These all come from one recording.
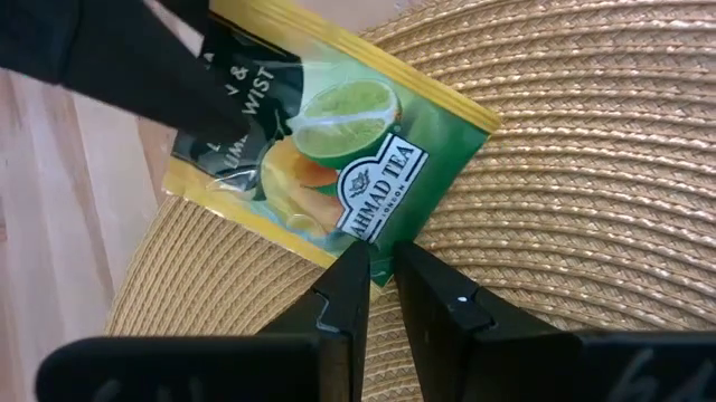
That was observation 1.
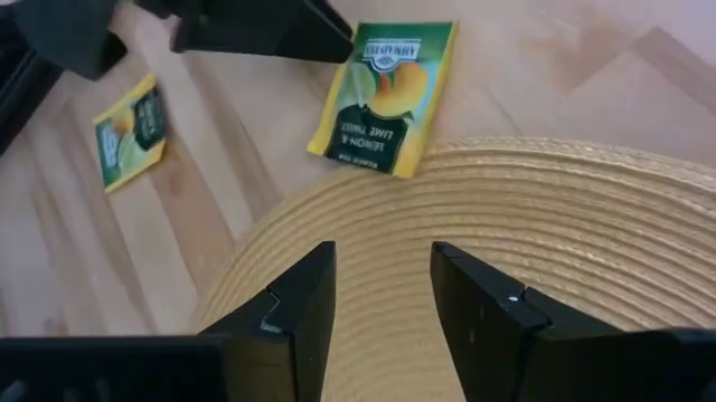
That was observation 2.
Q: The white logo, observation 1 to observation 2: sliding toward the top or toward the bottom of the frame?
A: toward the top
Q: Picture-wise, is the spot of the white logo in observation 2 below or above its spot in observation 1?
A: above
